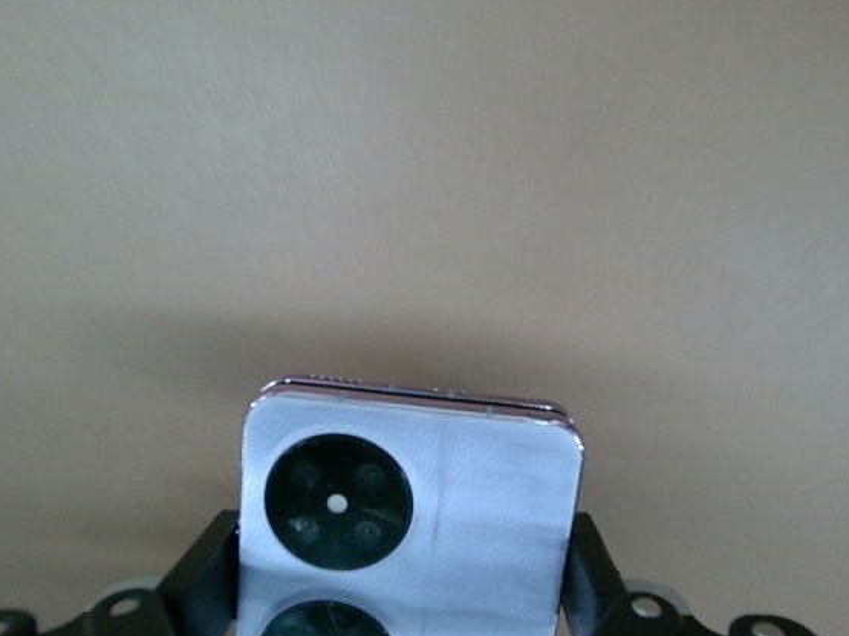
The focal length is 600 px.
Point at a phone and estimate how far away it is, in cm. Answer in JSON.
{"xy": [409, 514], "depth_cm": 13.2}
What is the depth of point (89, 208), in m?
0.210
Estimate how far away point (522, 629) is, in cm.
13.6
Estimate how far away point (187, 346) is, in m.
0.221
